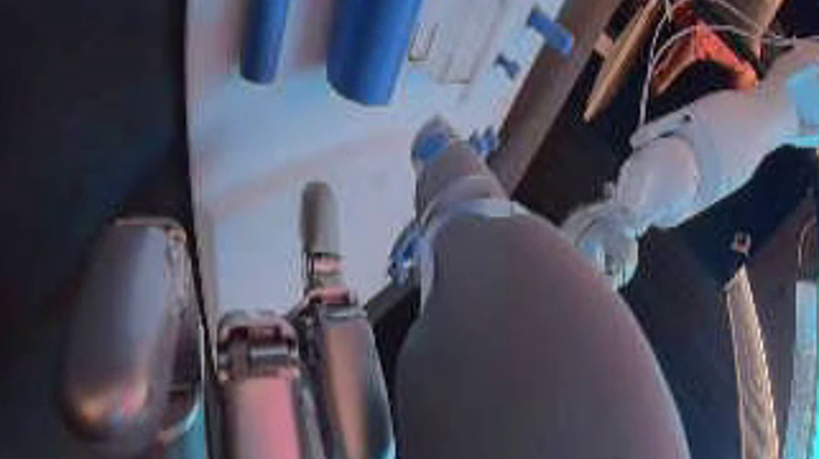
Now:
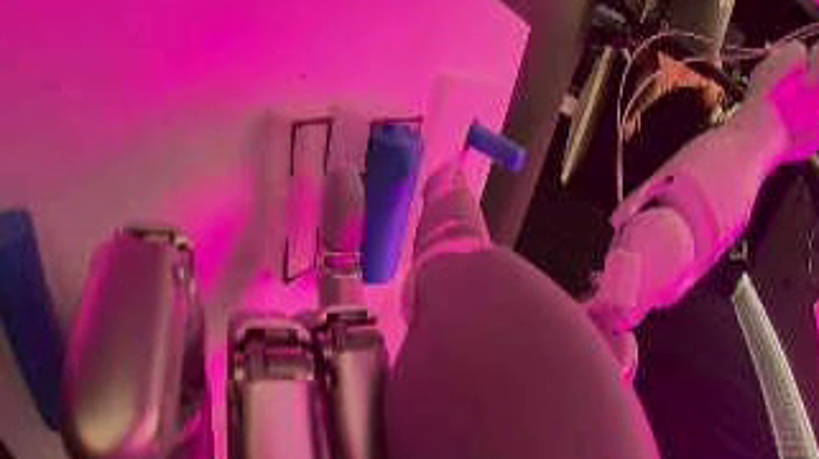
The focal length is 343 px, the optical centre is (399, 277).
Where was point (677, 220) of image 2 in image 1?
[689, 156]
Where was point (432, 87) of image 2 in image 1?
out of view
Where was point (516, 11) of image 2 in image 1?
out of view
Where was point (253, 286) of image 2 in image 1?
hidden
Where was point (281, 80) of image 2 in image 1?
out of view
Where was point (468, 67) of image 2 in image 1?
out of view
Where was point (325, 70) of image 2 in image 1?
out of view
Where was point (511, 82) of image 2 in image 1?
out of view
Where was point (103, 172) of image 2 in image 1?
out of view
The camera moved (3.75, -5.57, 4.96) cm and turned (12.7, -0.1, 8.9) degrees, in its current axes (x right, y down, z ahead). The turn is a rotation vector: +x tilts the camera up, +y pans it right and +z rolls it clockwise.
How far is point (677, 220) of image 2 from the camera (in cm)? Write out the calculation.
Same point in image 1: (689, 156)
Lens distortion: too large to triangulate
Depth ≈ 30.2 cm
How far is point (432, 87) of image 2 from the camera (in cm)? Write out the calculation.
Same point in image 1: out of view, so can't triangulate
Depth ≈ 18.6 cm
